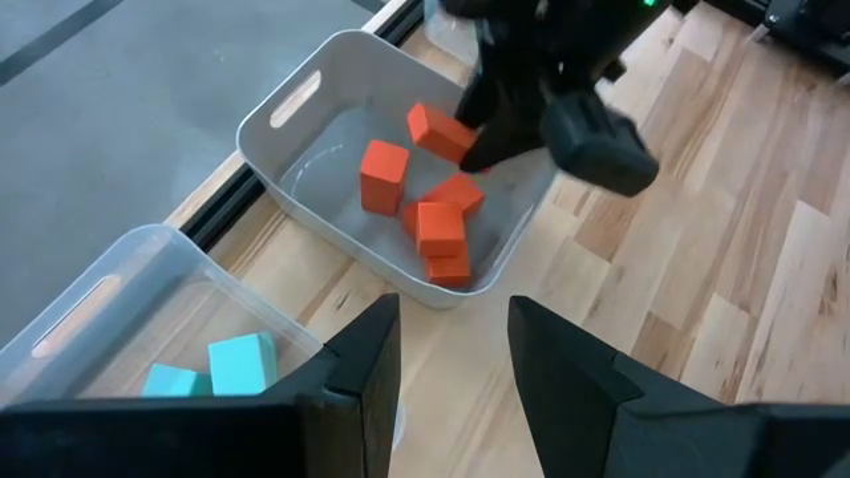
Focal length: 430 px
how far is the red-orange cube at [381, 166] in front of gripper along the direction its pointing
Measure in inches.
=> 8.1 in.
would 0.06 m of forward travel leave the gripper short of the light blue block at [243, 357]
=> Yes.
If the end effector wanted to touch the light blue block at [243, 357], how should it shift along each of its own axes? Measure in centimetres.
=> Left 12.2 cm, down 9.8 cm, forward 12.2 cm.
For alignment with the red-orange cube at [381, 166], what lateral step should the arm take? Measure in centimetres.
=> Left 4.3 cm.
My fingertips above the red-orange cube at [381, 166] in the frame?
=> No.
